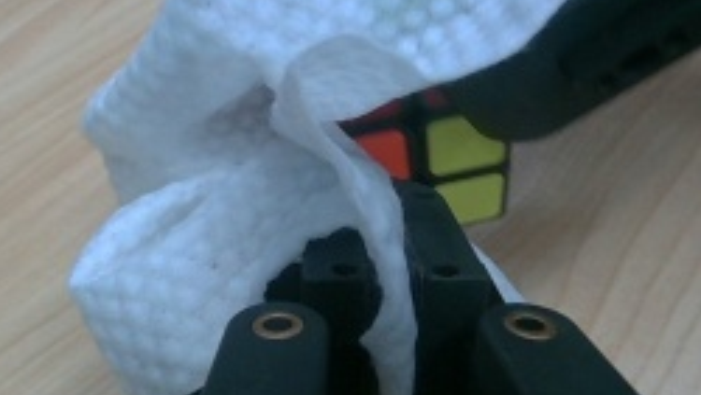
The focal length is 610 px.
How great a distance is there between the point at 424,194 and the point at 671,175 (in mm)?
115

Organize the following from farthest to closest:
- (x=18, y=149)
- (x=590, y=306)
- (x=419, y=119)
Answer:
(x=18, y=149) > (x=590, y=306) > (x=419, y=119)

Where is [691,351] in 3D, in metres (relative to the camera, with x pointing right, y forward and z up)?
(0.081, 0.150, -0.037)

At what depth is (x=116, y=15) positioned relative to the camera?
0.247 meters

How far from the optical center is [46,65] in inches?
9.09

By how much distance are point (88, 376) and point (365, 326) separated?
10.6 centimetres

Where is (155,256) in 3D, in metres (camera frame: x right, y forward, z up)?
(-0.029, 0.087, -0.009)

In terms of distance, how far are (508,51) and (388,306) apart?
0.131ft

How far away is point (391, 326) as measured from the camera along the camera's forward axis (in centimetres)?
7.8

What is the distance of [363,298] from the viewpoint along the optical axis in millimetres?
79

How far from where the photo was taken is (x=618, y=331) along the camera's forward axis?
154 millimetres

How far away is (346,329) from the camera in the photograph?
3.15 inches

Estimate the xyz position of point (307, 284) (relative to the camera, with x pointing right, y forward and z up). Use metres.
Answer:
(-0.006, 0.080, -0.012)

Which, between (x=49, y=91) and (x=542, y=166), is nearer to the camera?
(x=542, y=166)

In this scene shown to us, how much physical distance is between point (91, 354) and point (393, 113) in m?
0.103

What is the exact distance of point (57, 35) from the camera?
9.51 inches

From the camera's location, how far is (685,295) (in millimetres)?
159

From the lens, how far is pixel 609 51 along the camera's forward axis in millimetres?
91

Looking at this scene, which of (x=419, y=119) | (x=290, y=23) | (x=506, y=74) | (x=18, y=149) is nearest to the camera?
(x=290, y=23)

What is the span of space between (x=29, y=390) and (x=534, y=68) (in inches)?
5.66

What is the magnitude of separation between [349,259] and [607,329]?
0.324ft

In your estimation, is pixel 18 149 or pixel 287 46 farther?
pixel 18 149
